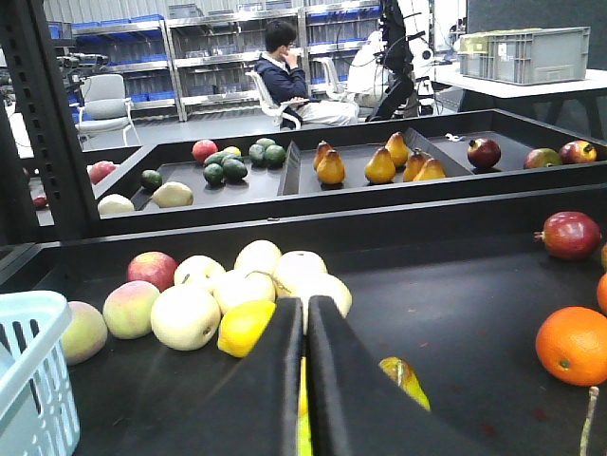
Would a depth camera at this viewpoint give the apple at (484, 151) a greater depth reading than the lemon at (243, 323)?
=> yes
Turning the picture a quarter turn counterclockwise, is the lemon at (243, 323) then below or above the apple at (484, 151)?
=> below
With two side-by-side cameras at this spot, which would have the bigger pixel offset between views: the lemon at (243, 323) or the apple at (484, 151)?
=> the lemon
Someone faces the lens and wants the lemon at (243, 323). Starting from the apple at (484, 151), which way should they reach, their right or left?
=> right
